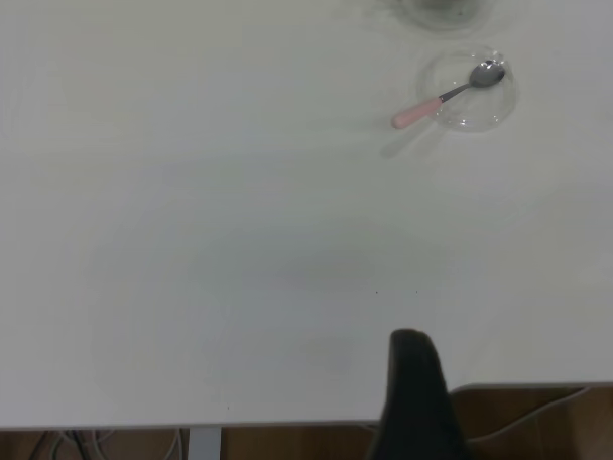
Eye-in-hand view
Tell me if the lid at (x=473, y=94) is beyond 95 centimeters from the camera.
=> No
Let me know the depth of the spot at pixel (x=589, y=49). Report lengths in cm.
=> It's roughly 59.4 centimeters from the lens.
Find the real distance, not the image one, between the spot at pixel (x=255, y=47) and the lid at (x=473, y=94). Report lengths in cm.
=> I get 21.3 centimeters.
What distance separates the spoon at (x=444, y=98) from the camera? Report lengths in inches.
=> Maybe 22.5 inches.
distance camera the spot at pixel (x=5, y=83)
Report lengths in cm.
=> It's roughly 59.6 centimeters from the lens.
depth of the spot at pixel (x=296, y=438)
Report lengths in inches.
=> The depth is 43.5 inches.
